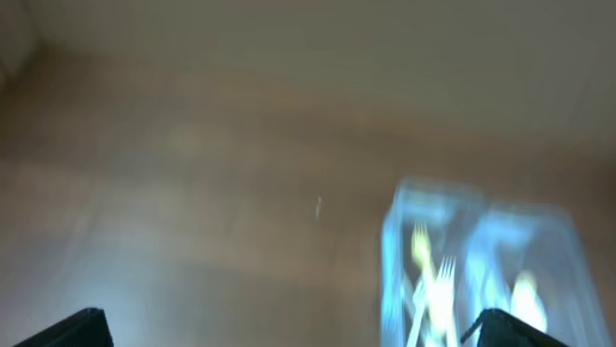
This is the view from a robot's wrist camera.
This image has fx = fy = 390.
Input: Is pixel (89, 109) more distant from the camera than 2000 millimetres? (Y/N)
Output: N
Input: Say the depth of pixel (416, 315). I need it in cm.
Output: About 56.4 centimetres from the camera.
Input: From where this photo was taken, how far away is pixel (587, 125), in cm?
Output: Close to 75.3 centimetres.
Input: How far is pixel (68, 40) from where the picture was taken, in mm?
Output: Its depth is about 747 millimetres.
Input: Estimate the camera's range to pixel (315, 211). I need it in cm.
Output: Looks like 63.7 centimetres.
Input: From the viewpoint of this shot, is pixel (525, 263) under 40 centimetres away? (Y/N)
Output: N
